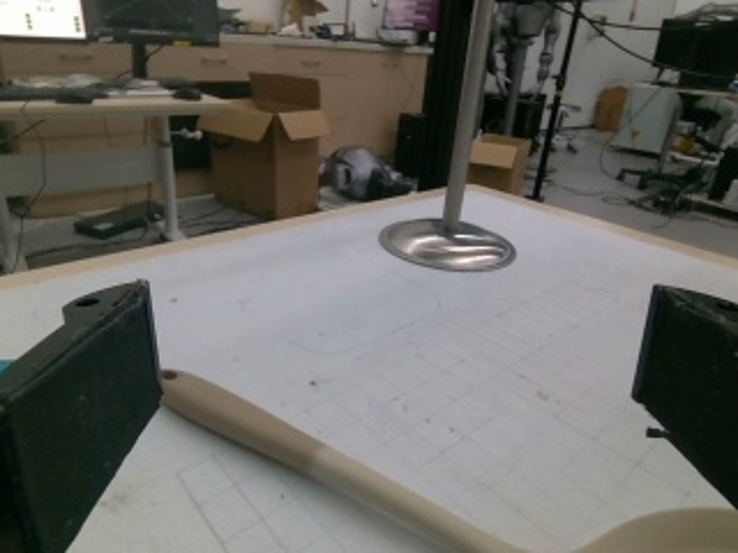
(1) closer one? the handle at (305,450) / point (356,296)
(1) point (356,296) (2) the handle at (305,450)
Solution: (2) the handle at (305,450)
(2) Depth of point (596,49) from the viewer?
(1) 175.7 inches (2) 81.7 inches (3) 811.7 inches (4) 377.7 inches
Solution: (1) 175.7 inches
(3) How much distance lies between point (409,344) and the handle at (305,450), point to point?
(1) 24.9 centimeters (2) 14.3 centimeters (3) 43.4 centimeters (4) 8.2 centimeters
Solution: (2) 14.3 centimeters
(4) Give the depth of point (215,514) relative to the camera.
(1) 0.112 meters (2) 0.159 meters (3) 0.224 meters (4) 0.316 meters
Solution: (3) 0.224 meters
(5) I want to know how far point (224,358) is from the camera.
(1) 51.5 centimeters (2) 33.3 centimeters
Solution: (2) 33.3 centimeters
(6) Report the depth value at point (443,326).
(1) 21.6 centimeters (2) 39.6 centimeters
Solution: (2) 39.6 centimeters
